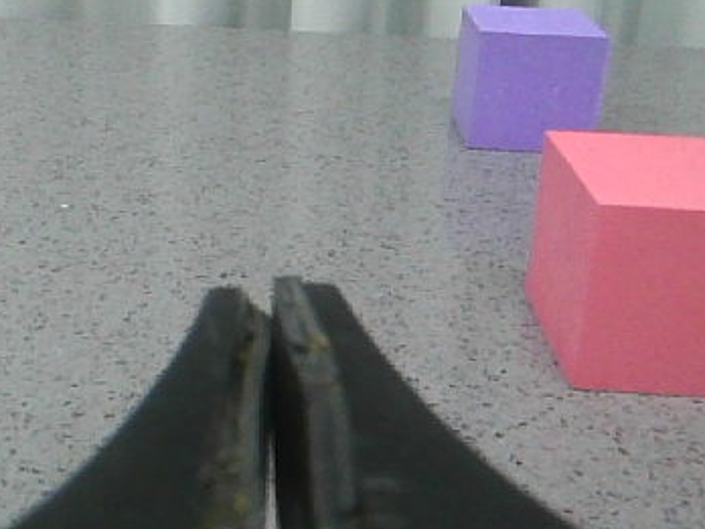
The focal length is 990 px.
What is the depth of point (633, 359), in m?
0.293
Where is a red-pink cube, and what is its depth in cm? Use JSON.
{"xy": [667, 246], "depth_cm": 28.1}
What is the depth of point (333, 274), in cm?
35.8
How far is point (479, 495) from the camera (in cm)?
7.3
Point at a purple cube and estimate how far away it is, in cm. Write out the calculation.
Position in the image: (533, 63)
Edges: (457, 75), (602, 82)
Span in the image = sqrt((602 - 457)^2 + (82 - 75)^2) = 145 px
Actual span: about 7.0 cm
Depth = focal length * actual span / span in the image = 990 * 7.0 / 145 = 47.8 cm
